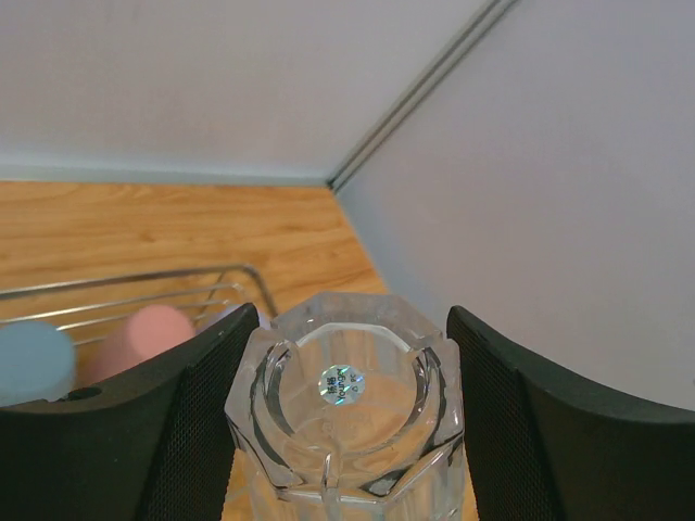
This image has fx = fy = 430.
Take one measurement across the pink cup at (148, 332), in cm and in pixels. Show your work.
Actual size ≈ 9.3 cm
Edge pixels: (90, 361), (183, 315)
Size in the image = √((183 - 90)² + (361 - 315)²) = 104 px
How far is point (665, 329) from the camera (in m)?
0.572
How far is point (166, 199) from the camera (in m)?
0.587
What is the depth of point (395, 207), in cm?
83.1
